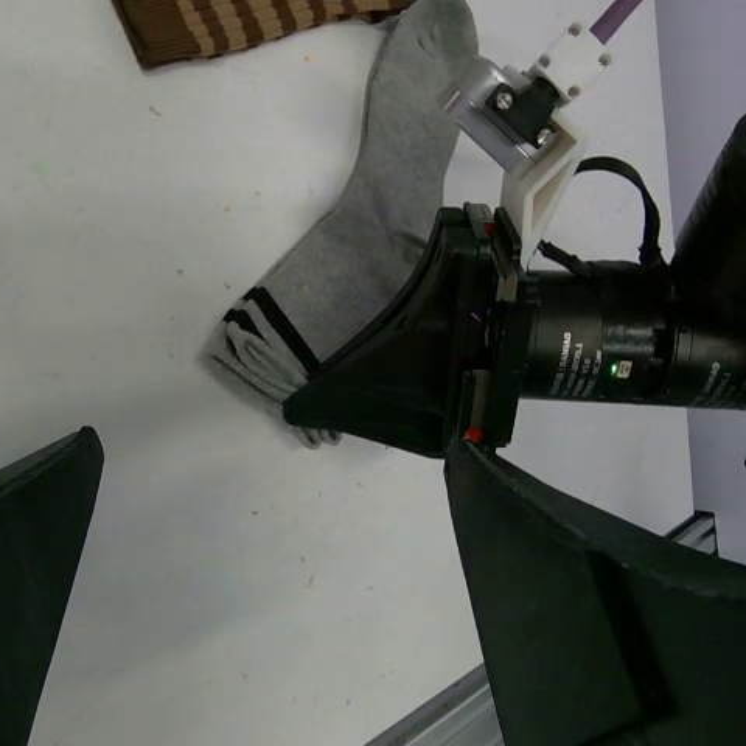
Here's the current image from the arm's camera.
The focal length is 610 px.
If someone meant to list the grey sock at (352, 263) and the brown sock at (168, 30) from left to right but mistakenly went right to left, which would they name first, the grey sock at (352, 263) or the brown sock at (168, 30)?
a: the brown sock b: the grey sock
b
Scanning the picture right to left like Arabic text, which would you reach first, the brown sock at (168, 30) or the grey sock at (352, 263)?
a: the brown sock b: the grey sock
b
